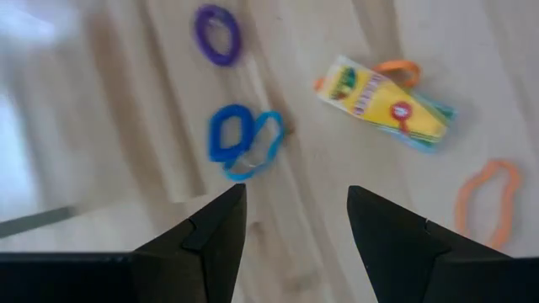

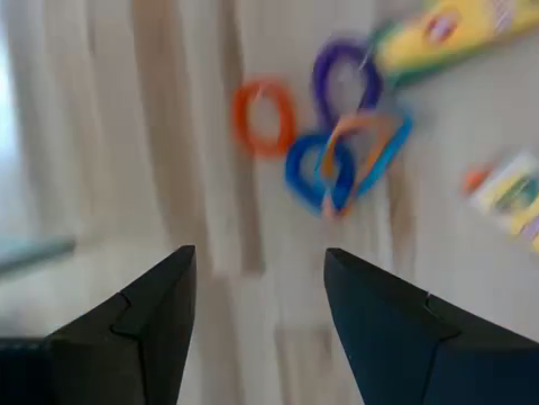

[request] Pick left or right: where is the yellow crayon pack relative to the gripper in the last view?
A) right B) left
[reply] A
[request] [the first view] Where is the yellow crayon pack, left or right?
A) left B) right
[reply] B
